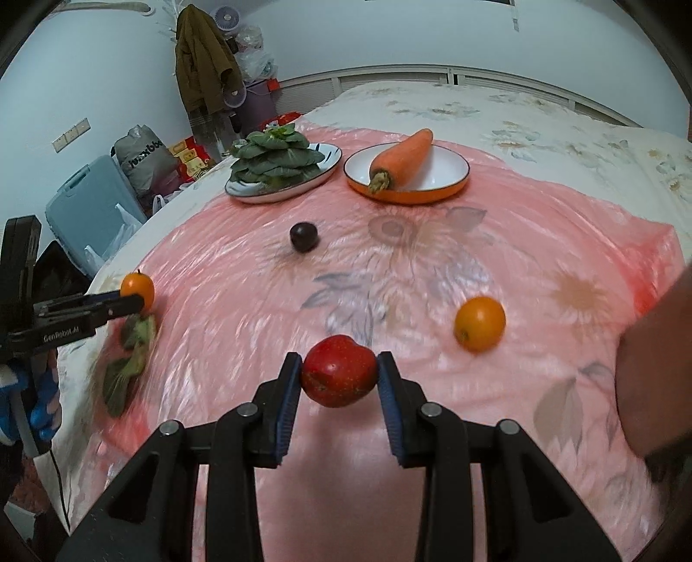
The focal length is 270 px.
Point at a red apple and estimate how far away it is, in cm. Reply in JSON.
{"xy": [340, 369], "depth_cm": 10.2}
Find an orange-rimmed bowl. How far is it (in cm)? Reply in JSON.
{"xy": [443, 176], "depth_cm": 30.1}
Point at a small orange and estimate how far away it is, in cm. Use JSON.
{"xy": [481, 320], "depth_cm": 15.4}
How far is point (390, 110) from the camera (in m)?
0.572
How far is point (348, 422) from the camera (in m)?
0.147
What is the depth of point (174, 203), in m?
0.463
